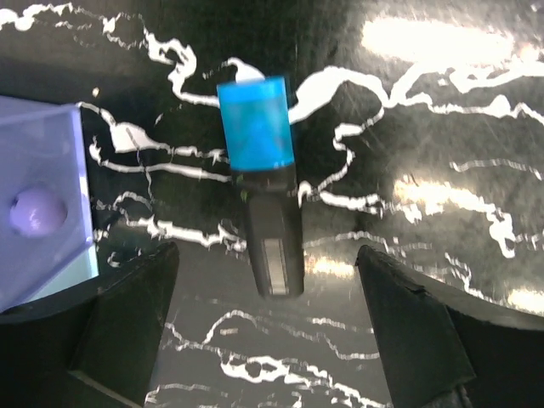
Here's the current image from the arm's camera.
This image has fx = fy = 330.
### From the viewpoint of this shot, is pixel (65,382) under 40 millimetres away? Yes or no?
no

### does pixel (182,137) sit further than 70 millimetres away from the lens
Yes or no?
yes

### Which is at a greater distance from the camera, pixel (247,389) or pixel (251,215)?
pixel (247,389)

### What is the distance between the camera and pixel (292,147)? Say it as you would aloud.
one hundred forty-four millimetres

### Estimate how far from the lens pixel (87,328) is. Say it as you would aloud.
seventy-six millimetres

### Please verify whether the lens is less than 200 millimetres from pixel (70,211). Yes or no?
yes

